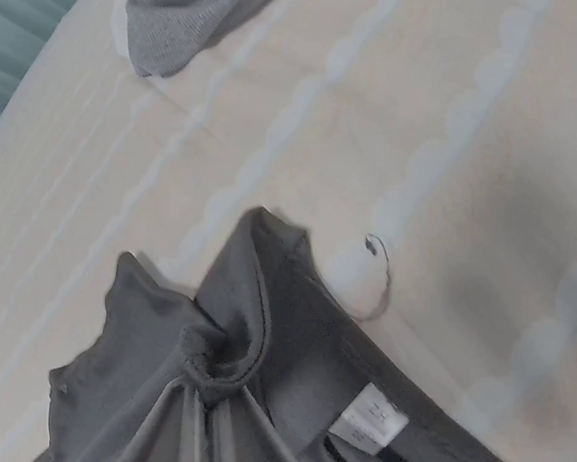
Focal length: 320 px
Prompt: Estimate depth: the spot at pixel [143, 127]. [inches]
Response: 10

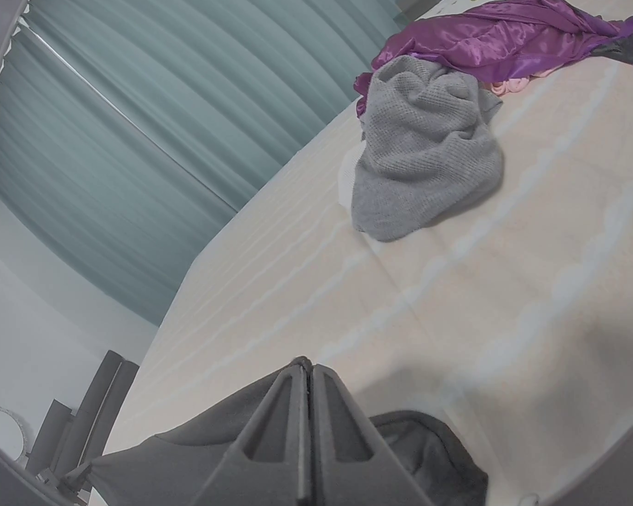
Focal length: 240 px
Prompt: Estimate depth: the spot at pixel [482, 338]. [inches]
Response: 5

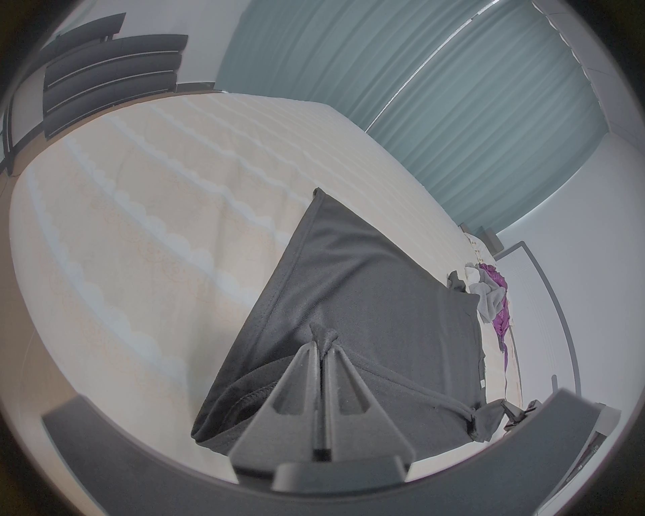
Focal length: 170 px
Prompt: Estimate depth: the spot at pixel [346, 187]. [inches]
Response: 13

